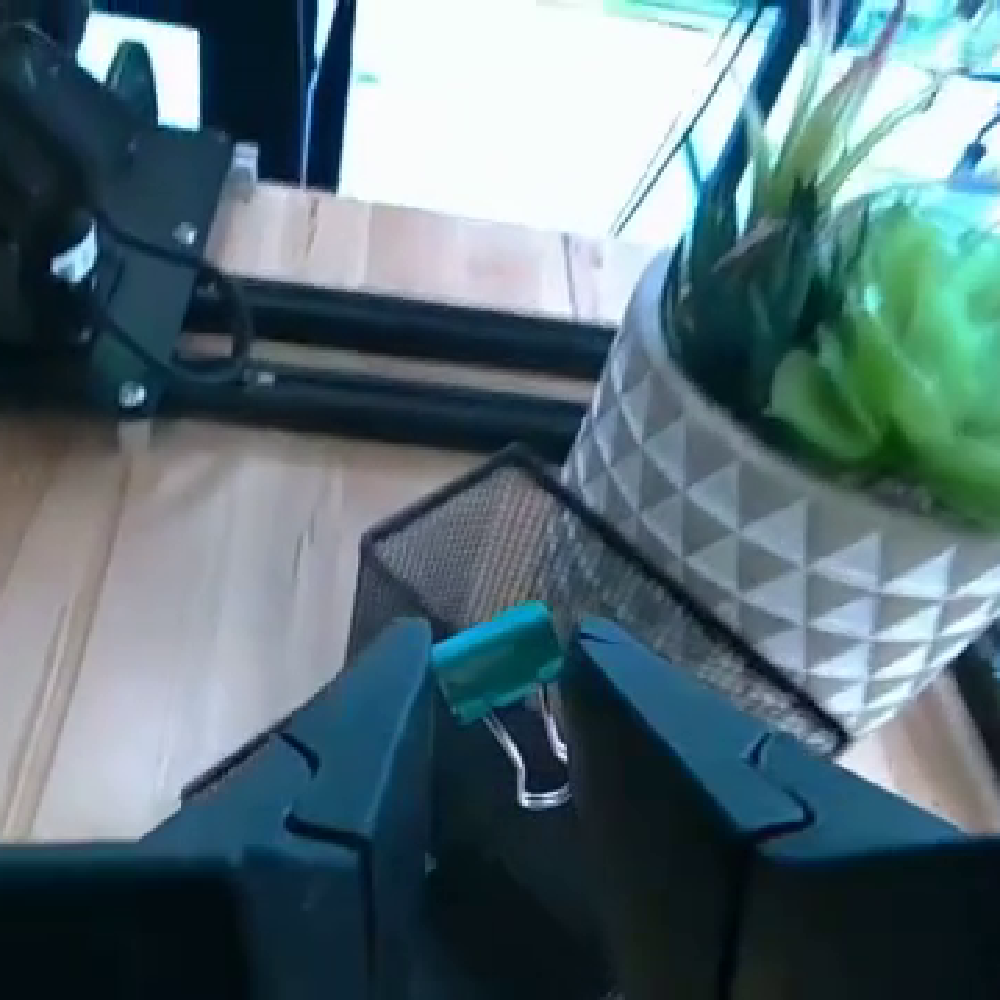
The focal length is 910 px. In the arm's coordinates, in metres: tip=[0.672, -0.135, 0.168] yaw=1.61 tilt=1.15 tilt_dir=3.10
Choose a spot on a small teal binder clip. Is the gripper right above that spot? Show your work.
Small teal binder clip: pixel (493, 654)
Going straight down, the gripper lands at: (509, 657)
Gap right in the picture: about -0.002 m
Gap up in the picture: about -0.001 m
Picture right, in the arm's axes = (cos(yaw), sin(yaw)) = (cos(1.61), sin(1.61)) = (-0.039, 0.999)
Picture up, in the arm's axes = (-sin(yaw), cos(yaw)) = (-0.999, -0.039)
Move = gap right * picture right + gap up * picture up = -0.002 * (-0.039, 0.999) + (-0.001) * (-0.999, -0.039) = (0.001, -0.002) m
Target = tip + move = (0.672, -0.135) + (0.001, -0.002) = (0.673, -0.137) m
Distance to move = sqrt(0.001^2 + (-0.002)^2) = 0.002 m
Lined up (within 0.02 m)? 0.002 < 0.02, so yes
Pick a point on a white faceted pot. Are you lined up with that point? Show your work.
White faceted pot: pixel (848, 529)
Going straight down, the gripper lands at: (509, 657)
Gap right in the picture: about 0.093 m
Gap up in the picture: about 0.074 m
Picture right, in the arm's axes = (cos(yaw), sin(yaw)) = (cos(1.61), sin(1.61)) = (-0.039, 0.999)
Picture up, in the arm's axes = (-sin(yaw), cos(yaw)) = (-0.999, -0.039)
Move = gap right * picture right + gap up * picture up = 0.093 * (-0.039, 0.999) + 0.074 * (-0.999, -0.039) = (-0.078, 0.090) m
Target = tip + move = (0.672, -0.135) + (-0.078, 0.090) = (0.594, -0.045) m
Distance to move = sqrt((-0.078)^2 + 0.090^2) = 0.119 m
Lined up (within 0.02 m)? 0.119 >= 0.02, so no
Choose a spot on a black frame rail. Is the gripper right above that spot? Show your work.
Black frame rail: pixel (376, 406)
Going straight down, the gripper lands at: (509, 657)
Gap right in the picture: about -0.006 m
Gap up in the picture: about 0.212 m
Picture right, in the arm's axes = (cos(yaw), sin(yaw)) = (cos(1.61), sin(1.61)) = (-0.039, 0.999)
Picture up, in the arm's axes = (-sin(yaw), cos(yaw)) = (-0.999, -0.039)
Move = gap right * picture right + gap up * picture up = -0.006 * (-0.039, 0.999) + 0.212 * (-0.999, -0.039) = (-0.212, -0.014) m
Target = tip + move = (0.672, -0.135) + (-0.212, -0.014) = (0.460, -0.149) m
Distance to move = sqrt((-0.212)^2 + (-0.014)^2) = 0.212 m
Lined up (within 0.02 m)? 0.212 >= 0.02, so no
